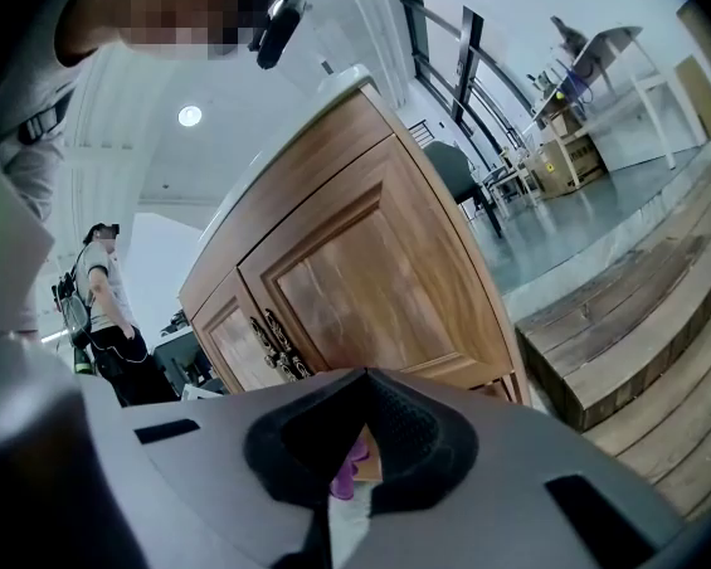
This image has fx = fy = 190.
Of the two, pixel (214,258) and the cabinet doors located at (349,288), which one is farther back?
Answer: pixel (214,258)
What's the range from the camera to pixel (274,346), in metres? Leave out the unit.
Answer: 0.28
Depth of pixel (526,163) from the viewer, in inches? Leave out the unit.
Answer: 52
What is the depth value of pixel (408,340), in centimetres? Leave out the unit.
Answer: 21
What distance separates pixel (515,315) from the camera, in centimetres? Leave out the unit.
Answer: 47
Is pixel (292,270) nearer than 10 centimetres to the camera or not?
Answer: No.
